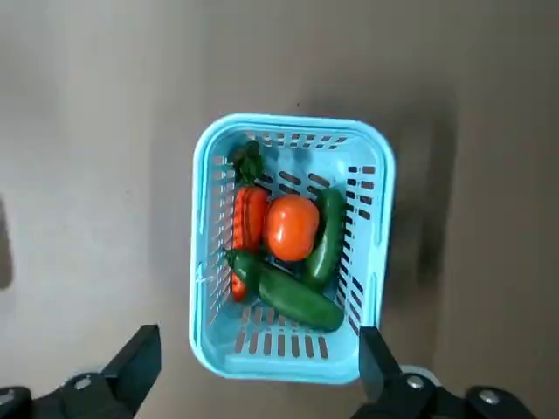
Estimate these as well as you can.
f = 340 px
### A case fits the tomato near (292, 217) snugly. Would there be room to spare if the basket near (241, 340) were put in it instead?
No

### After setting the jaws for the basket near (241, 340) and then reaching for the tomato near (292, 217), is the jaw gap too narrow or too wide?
Too wide

